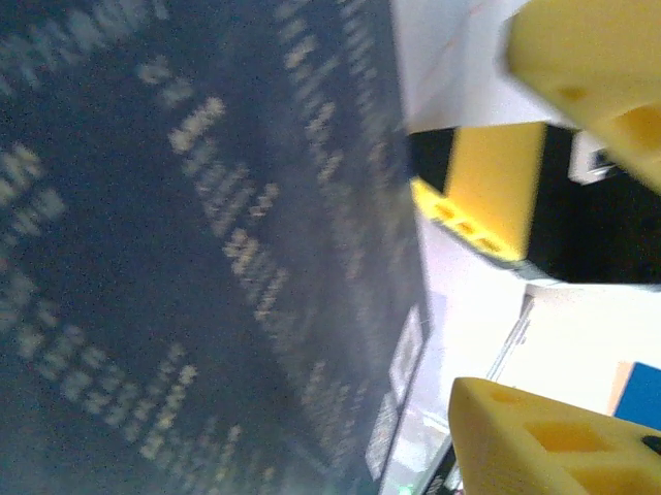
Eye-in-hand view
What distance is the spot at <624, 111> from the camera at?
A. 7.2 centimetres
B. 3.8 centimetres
A. 7.2 centimetres
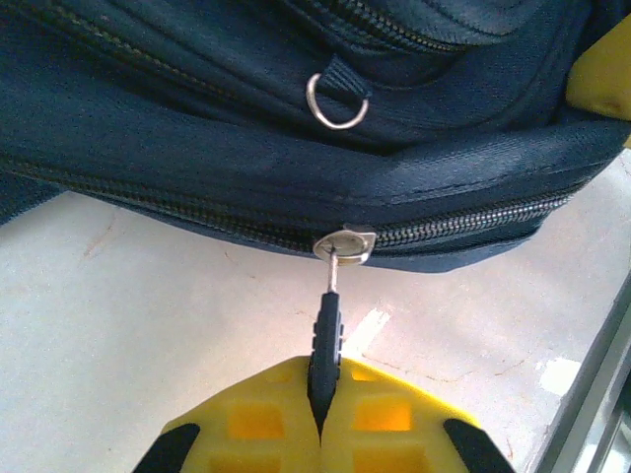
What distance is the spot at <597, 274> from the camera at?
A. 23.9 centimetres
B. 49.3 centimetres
A. 23.9 centimetres
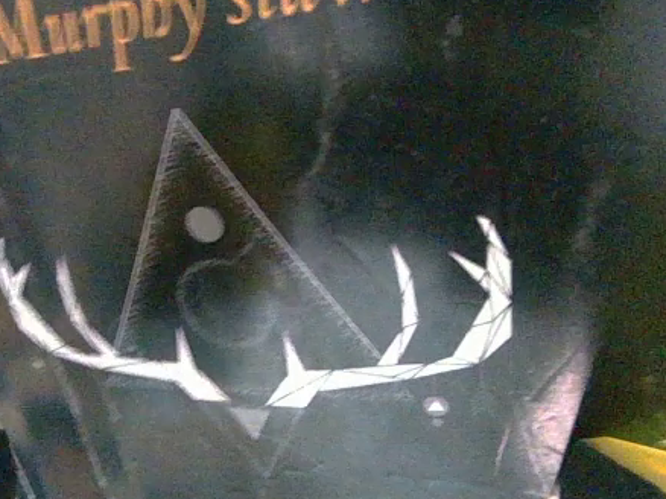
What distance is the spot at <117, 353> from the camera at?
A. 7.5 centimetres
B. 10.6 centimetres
B. 10.6 centimetres
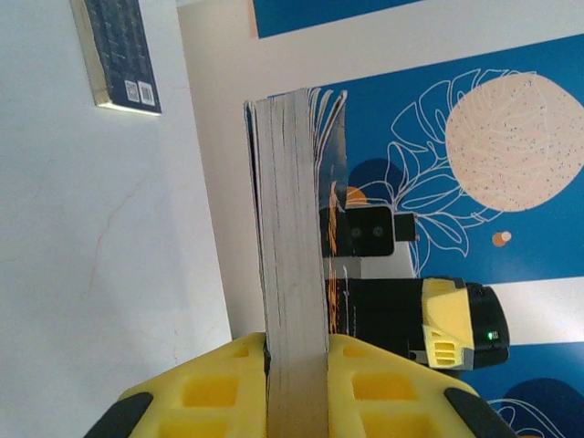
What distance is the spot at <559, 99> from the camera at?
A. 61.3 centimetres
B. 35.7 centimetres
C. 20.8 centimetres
A. 61.3 centimetres
